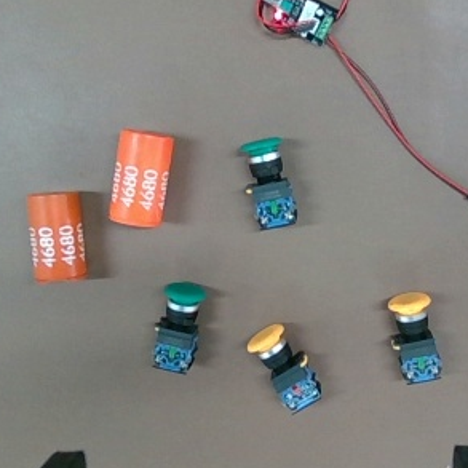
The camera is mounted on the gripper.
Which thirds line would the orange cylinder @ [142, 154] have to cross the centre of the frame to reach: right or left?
right

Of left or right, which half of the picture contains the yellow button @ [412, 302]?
right

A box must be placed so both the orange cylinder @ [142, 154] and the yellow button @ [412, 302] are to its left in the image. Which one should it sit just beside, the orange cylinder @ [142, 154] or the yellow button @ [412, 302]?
the yellow button

